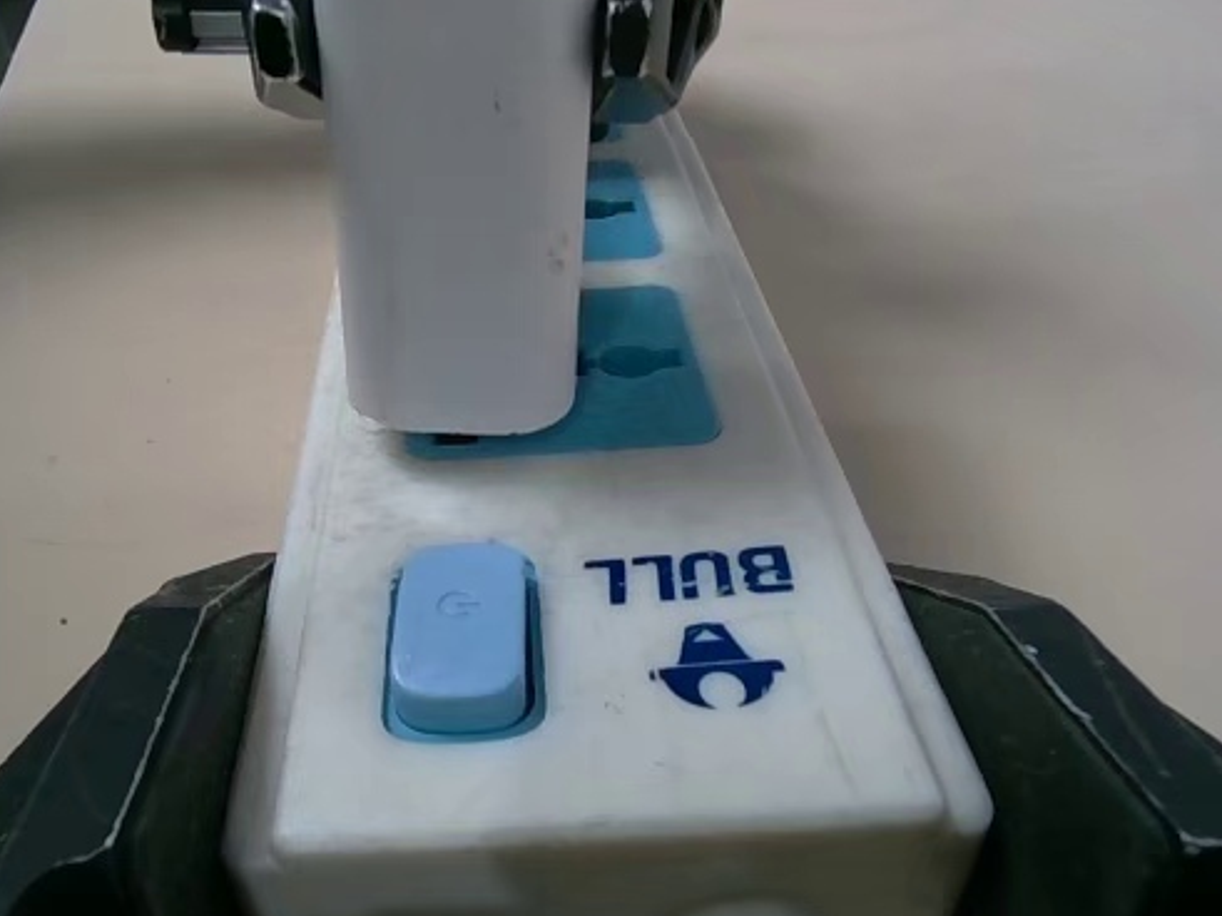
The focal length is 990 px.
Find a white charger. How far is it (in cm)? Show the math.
Position in the image: (459, 148)
Opposite edges: (337, 166), (586, 166)
Span in pixels = 586 − 337 = 249 px
Actual span ≈ 2.1 cm
Distance = focal length × actual span / span in pixels = 990 × 2.1 / 249 = 8.3 cm
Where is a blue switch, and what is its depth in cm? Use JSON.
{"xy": [459, 635], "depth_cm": 7.7}
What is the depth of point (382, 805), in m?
0.07
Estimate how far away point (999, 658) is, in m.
0.07
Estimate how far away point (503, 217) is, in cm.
8.1
